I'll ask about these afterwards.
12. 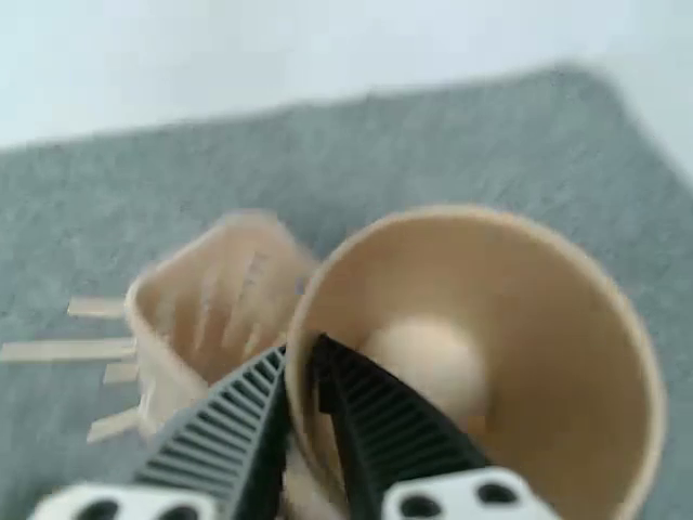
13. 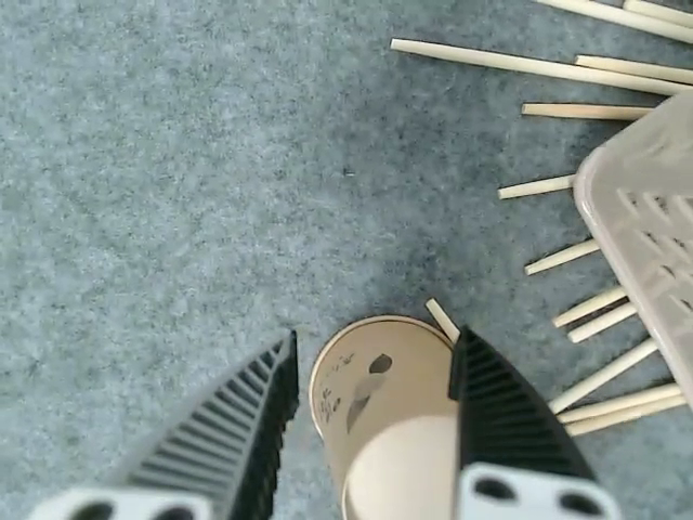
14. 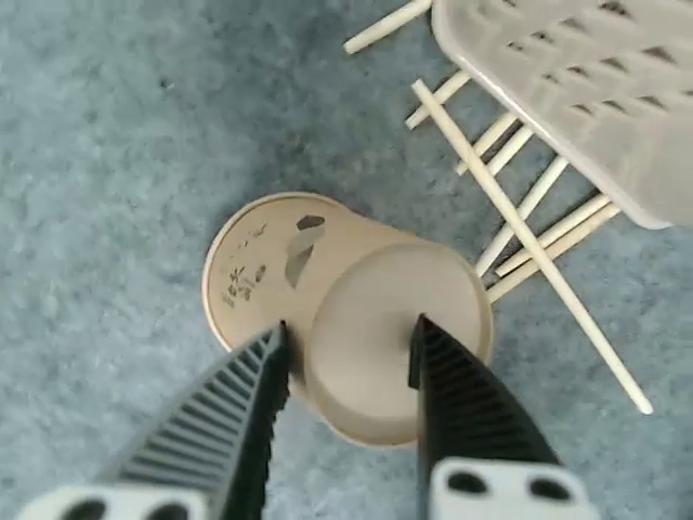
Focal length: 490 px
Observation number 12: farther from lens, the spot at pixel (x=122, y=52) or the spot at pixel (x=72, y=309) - the spot at pixel (x=122, y=52)
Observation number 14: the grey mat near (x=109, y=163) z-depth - 20 cm
